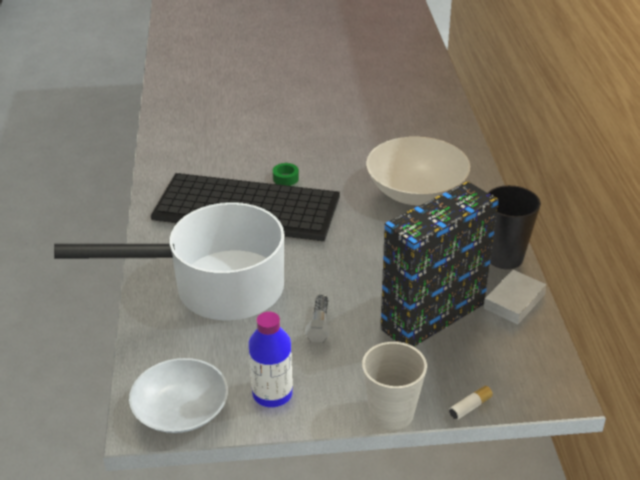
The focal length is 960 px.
width (the bowl seen at (178, 395)): 0.4ft
